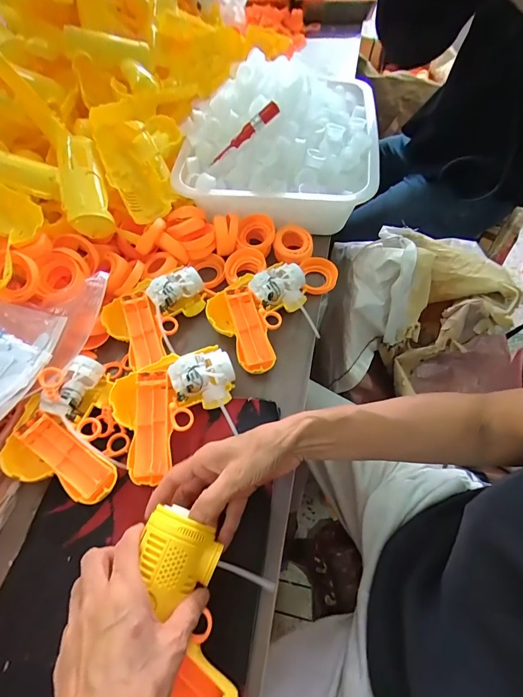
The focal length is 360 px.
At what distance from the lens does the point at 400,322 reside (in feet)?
1.740

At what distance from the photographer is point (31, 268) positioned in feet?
1.361

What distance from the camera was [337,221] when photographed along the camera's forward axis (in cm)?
51.8

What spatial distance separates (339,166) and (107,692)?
23.11 inches

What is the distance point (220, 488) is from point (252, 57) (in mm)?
664

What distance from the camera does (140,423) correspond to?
38.2cm

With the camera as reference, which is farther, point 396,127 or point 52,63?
point 396,127

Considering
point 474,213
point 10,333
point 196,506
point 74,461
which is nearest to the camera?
point 196,506

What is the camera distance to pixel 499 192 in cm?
75.4

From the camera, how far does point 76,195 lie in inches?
17.46

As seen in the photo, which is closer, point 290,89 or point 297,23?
point 290,89

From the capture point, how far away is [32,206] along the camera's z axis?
1.402 feet

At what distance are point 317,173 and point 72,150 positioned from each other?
32.6cm

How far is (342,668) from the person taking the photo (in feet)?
1.239

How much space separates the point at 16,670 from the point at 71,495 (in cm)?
13.4

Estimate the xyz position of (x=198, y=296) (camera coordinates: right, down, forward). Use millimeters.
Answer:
(-88, -72, 493)

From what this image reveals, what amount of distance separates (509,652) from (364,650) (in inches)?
9.62

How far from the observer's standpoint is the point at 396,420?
33.7 centimetres

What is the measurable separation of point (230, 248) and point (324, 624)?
510 millimetres

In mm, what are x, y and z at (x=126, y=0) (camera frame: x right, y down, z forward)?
(-242, -626, 641)

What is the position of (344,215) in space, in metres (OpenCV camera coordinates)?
(0.118, -0.188, 0.505)

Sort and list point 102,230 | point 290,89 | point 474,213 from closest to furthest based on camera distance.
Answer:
point 102,230 < point 290,89 < point 474,213

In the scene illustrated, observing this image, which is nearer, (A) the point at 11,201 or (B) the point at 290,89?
(A) the point at 11,201
